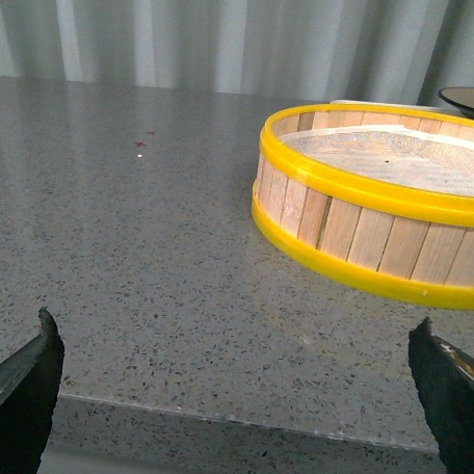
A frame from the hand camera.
the round wooden steamer basket located at column 393, row 199 lateral side relative to the gripper = right
remaining stroke from the fingertips to the round wooden steamer basket located at column 393, row 199 (m) = 0.123
